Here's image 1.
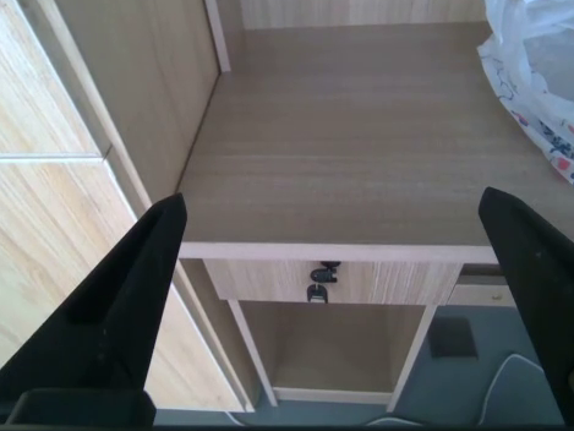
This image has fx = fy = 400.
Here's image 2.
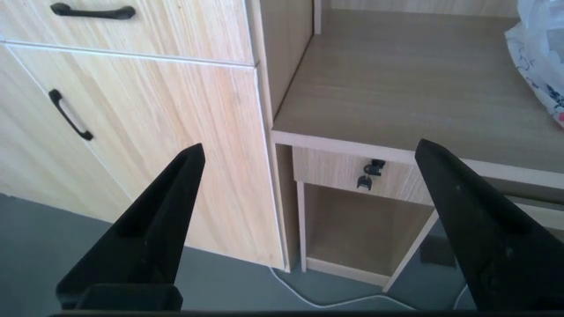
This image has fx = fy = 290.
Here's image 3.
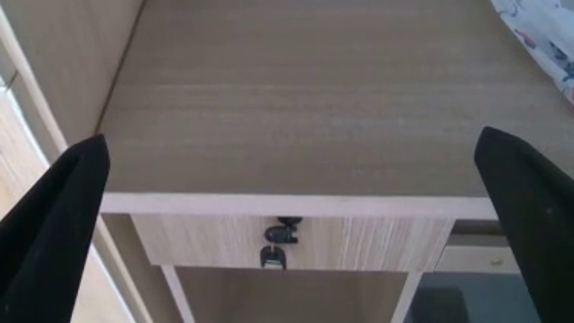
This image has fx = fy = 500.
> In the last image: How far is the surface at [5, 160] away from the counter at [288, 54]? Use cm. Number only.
28
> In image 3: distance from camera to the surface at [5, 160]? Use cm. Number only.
37
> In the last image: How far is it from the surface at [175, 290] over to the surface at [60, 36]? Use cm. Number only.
34
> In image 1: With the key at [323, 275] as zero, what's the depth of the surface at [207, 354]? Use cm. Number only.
21
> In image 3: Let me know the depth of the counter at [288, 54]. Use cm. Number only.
51
